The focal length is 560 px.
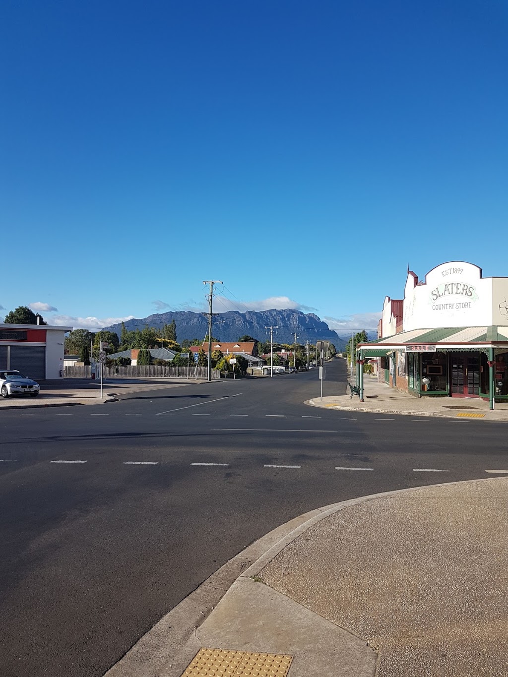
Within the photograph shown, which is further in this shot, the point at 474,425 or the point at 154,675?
the point at 474,425

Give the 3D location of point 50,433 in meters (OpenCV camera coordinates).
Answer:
(-5.76, 2.69, 15.70)

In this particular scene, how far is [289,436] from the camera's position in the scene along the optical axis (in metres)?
15.2

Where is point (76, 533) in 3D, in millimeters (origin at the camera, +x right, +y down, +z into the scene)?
(-2141, 2353, 6699)

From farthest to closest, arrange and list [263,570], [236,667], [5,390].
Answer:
[5,390] → [263,570] → [236,667]

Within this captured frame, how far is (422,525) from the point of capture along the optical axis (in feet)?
21.6

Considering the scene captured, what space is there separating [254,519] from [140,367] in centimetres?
6711

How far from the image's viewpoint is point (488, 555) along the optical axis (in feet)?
18.1

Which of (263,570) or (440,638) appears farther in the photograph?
(263,570)

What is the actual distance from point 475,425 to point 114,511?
14076 millimetres

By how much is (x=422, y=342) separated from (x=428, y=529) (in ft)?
66.4

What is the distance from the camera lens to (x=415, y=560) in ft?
17.8

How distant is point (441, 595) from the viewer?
183 inches

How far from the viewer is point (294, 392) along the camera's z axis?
36812mm

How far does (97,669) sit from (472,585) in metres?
3.15

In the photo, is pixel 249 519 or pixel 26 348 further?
pixel 26 348

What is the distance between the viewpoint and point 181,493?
340 inches

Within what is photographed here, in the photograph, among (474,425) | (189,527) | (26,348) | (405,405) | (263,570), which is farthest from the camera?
(26,348)

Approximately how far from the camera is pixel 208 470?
10.4 m

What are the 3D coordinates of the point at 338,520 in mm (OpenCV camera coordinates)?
(1037, 2226, 6805)

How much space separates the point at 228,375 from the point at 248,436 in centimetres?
5614

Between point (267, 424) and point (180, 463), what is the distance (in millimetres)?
7169

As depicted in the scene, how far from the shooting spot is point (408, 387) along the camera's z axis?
108ft
